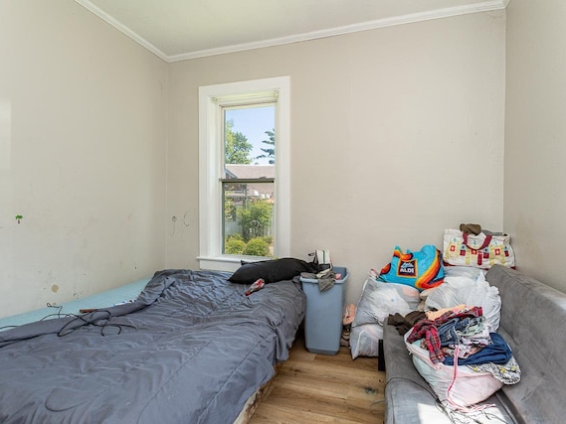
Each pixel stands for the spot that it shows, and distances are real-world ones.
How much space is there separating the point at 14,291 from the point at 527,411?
282cm

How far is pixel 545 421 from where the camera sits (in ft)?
3.42

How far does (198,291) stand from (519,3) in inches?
125

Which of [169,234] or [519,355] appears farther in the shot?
[169,234]

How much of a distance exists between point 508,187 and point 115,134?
3314 millimetres

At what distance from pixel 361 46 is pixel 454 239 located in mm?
1905

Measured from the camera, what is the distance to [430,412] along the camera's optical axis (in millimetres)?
1208

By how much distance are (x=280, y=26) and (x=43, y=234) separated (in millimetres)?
2558

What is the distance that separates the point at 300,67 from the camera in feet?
9.49

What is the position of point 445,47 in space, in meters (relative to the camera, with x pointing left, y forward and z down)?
(-1.39, 2.50, -1.41)

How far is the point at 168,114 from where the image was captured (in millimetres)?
3341

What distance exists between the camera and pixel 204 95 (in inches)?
126

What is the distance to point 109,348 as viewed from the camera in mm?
1376

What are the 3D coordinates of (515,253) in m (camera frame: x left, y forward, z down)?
(-1.71, 2.15, 0.31)

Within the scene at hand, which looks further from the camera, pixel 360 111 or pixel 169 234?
pixel 169 234

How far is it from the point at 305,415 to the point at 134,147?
8.69 ft

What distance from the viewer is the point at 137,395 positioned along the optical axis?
978 millimetres

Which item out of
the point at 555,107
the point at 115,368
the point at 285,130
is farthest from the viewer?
the point at 285,130

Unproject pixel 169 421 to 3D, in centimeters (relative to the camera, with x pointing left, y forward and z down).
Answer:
(35, 93, 65)

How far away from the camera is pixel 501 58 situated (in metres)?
2.38

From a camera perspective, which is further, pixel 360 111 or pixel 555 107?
pixel 360 111

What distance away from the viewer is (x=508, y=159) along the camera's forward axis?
2285 mm

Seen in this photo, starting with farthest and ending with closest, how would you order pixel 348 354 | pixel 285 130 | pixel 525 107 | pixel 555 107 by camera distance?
1. pixel 285 130
2. pixel 348 354
3. pixel 525 107
4. pixel 555 107
